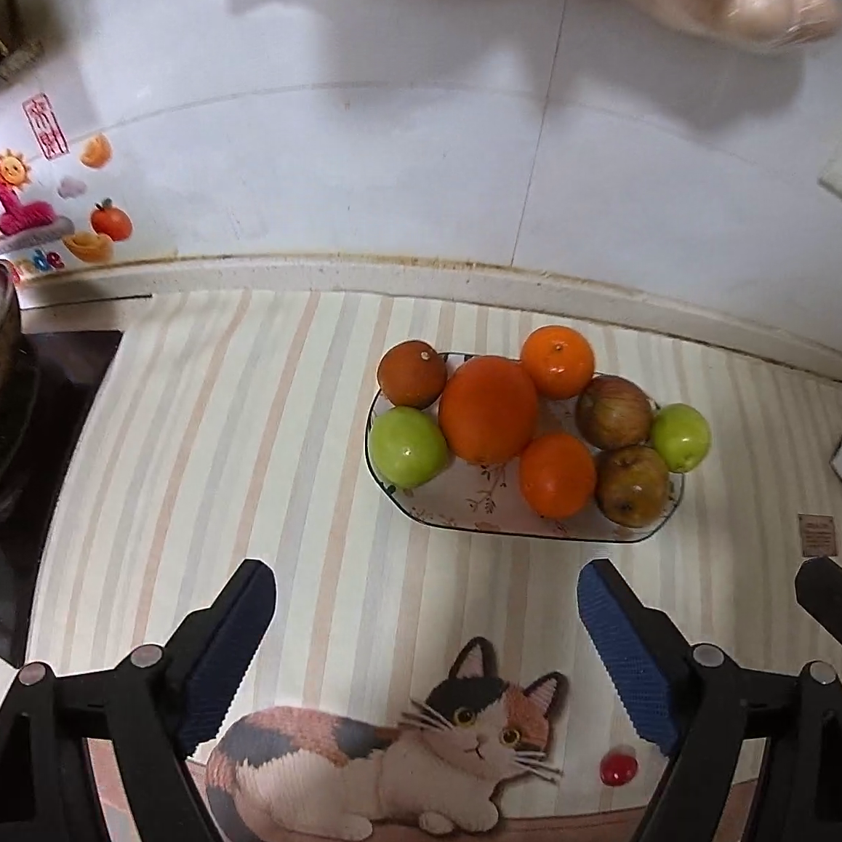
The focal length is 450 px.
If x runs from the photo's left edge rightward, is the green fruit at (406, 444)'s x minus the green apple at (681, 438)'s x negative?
Yes.
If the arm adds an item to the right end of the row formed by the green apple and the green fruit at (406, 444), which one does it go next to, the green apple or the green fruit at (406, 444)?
The green apple.
